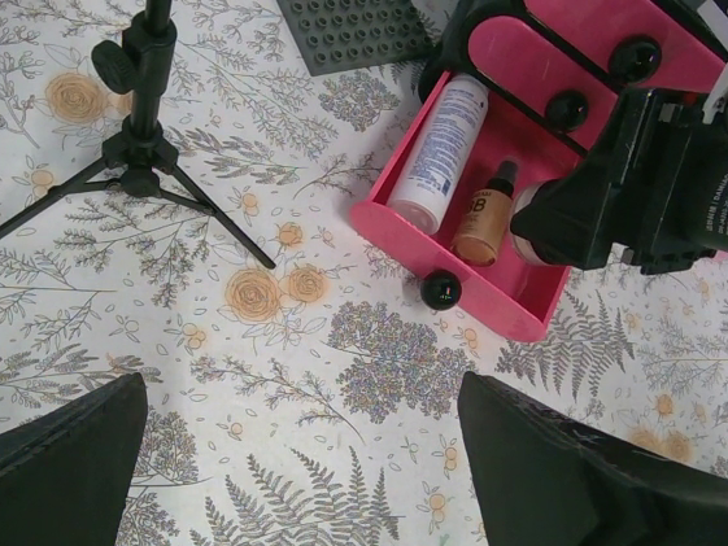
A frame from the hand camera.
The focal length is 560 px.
**Question:** How far should you strafe to line up with the white tube located at (427,180) in cm? Just the number. Positive means left.
**Answer:** -8.7

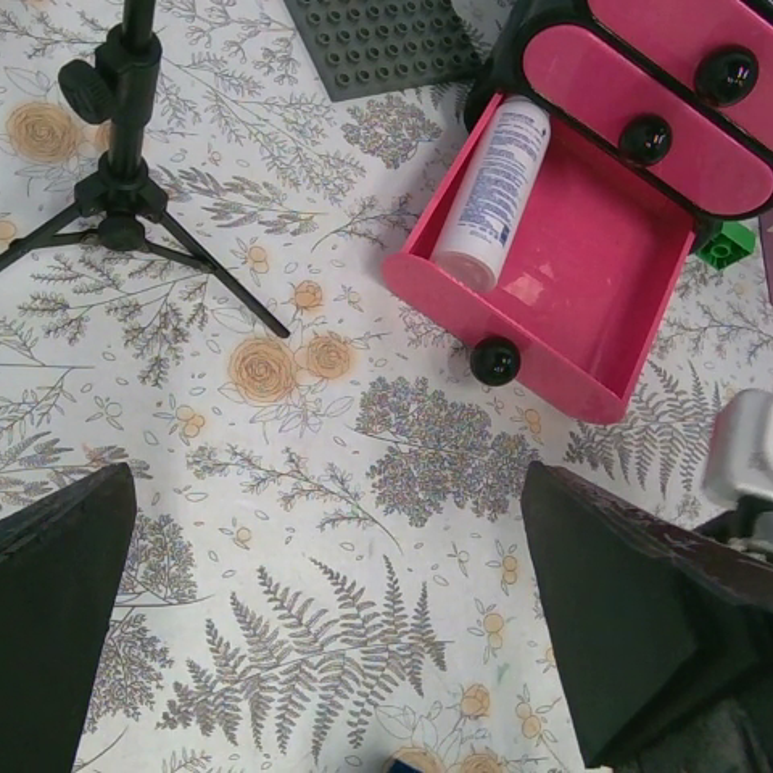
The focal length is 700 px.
**Question:** How far should you strafe to line up with the drawer knob located at (725,73) in cm? Just the number. Count left as positive.
**Answer:** -20.3

